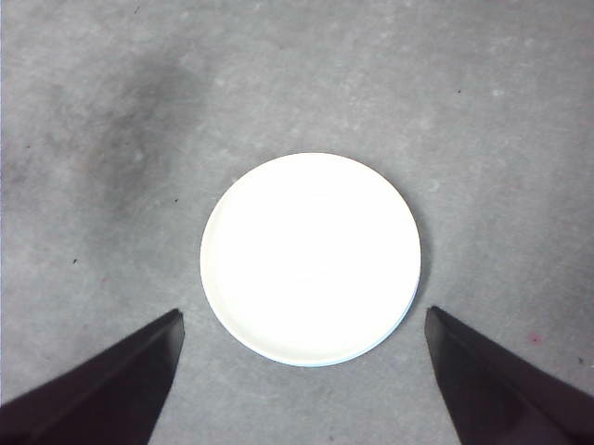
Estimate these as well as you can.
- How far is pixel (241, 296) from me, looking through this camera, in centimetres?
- 40.3 centimeters
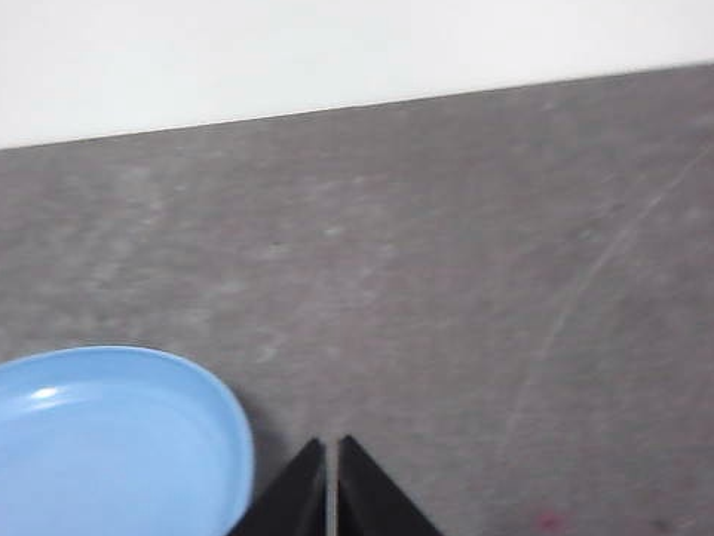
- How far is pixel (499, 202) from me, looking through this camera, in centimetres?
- 46.7 centimeters
